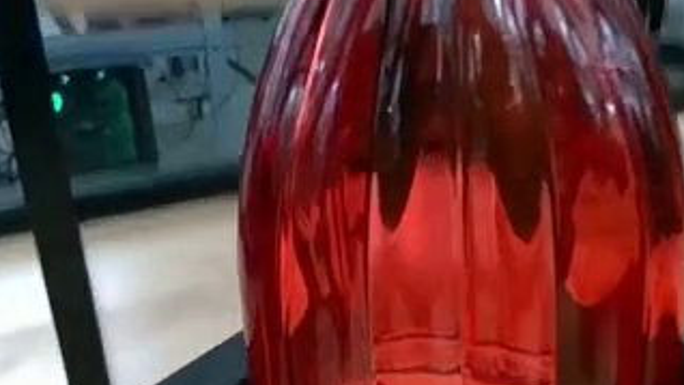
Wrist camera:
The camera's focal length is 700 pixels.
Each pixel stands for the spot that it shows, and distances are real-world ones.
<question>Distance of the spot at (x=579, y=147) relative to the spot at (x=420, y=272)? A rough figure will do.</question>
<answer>2 cm</answer>
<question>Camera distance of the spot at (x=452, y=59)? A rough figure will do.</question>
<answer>7 cm</answer>
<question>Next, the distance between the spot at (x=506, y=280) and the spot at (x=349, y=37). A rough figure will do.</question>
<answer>3 cm</answer>
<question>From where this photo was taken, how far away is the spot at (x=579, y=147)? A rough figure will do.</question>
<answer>7 cm</answer>
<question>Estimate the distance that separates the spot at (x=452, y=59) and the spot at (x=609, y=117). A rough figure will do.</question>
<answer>2 cm</answer>
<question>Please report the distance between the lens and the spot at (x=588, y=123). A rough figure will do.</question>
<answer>7 cm</answer>
